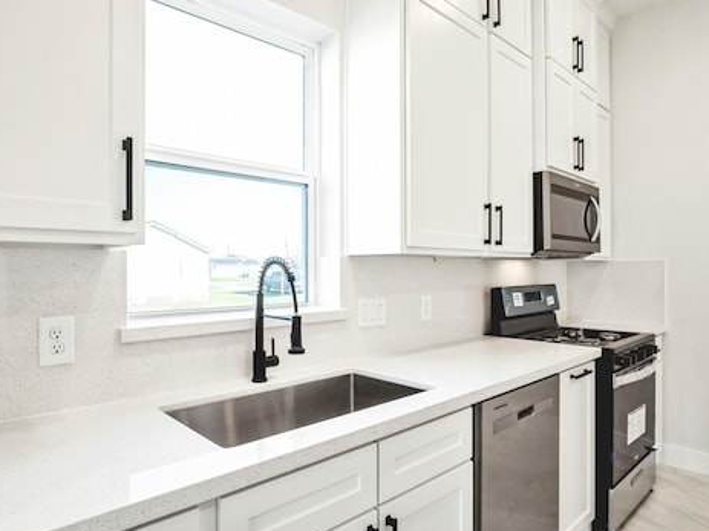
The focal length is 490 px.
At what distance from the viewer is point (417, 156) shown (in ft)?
5.90

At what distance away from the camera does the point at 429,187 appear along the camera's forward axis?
6.09 feet

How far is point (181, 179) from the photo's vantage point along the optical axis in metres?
1.62

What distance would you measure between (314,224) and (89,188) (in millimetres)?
1054

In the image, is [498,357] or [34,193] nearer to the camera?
[34,193]

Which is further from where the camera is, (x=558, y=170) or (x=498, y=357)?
(x=558, y=170)

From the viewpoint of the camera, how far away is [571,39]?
2.61m

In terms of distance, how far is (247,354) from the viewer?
1.61m

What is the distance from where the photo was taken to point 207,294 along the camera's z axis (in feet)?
5.53

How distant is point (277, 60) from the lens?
6.32 ft

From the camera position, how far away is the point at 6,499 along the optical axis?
77cm

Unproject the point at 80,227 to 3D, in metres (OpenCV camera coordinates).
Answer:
(-0.58, -0.08, 1.00)

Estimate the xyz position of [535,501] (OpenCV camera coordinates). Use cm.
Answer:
(64, 84, 176)

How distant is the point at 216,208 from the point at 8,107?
0.82 m

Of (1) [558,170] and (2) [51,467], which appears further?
(1) [558,170]

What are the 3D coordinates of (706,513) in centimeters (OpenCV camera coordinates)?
(175, 124, 252)

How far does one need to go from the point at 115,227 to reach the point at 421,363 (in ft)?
4.00

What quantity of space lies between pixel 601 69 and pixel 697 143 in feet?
2.44

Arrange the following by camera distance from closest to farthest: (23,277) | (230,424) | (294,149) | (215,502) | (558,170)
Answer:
(215,502) → (23,277) → (230,424) → (294,149) → (558,170)

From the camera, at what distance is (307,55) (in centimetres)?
200

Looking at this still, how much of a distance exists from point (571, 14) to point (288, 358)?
2320mm

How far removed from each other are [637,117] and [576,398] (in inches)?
83.4

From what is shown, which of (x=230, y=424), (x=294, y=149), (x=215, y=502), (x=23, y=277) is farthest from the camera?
(x=294, y=149)
